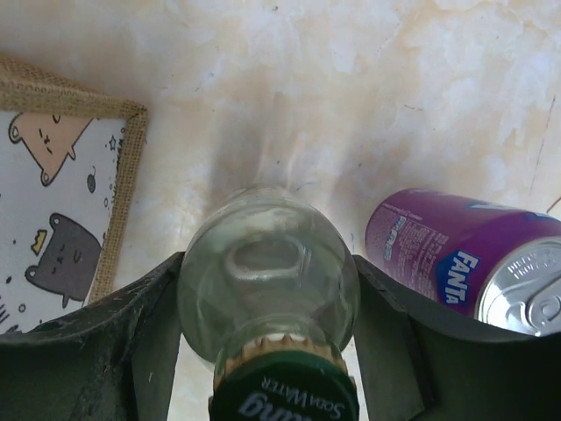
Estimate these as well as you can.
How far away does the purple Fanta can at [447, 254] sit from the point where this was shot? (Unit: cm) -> 14 cm
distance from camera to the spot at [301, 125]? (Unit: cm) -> 22 cm
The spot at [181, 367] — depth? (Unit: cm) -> 24 cm
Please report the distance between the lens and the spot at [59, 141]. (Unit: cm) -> 14 cm
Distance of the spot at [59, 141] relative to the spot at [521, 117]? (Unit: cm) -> 27 cm
